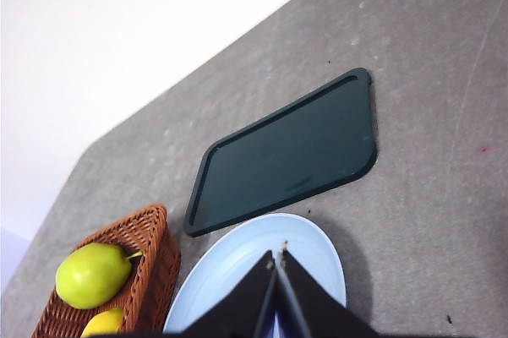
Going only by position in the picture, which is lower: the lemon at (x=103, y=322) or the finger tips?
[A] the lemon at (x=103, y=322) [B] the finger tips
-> A
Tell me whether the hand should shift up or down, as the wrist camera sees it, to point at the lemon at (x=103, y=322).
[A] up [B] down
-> B
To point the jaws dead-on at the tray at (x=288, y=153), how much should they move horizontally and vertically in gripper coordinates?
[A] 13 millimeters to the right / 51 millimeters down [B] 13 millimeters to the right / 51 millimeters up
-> A
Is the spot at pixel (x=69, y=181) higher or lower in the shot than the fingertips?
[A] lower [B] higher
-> B
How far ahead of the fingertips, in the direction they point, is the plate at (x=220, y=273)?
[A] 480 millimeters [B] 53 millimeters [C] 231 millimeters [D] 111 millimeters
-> C
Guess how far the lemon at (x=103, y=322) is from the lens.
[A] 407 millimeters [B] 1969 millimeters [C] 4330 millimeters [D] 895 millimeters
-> A
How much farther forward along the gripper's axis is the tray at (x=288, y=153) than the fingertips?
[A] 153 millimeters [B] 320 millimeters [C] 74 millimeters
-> B
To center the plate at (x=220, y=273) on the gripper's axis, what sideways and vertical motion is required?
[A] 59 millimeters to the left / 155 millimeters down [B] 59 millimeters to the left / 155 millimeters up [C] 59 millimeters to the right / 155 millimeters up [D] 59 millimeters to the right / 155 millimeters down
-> A
